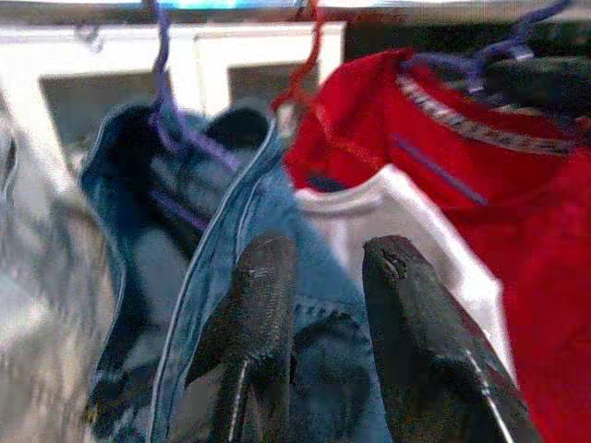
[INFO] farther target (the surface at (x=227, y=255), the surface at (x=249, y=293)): surface at (x=227, y=255)
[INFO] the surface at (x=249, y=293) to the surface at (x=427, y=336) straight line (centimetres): 3
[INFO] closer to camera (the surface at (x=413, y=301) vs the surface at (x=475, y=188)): surface at (x=413, y=301)
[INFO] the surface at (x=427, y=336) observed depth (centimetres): 6
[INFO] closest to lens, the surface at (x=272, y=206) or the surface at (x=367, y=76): surface at (x=272, y=206)
